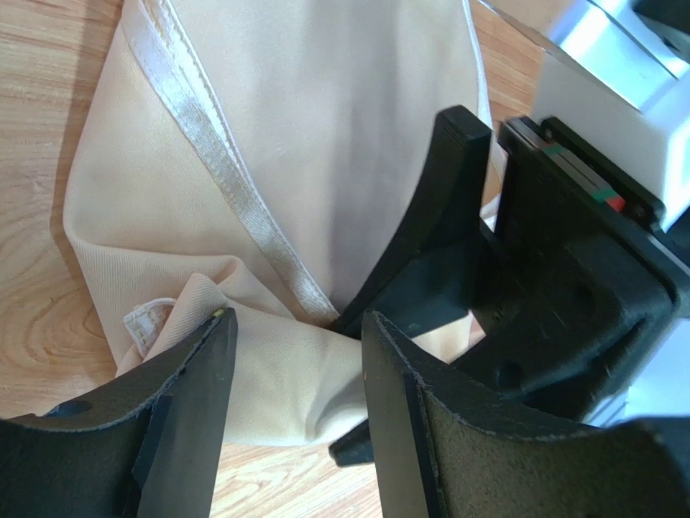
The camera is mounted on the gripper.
Q: In which lateral direction, left or right, does the cloth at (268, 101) sit relative to the gripper?
A: Left.
Q: What's the approach distance from the fingertips to the cloth?
A: 3 inches.
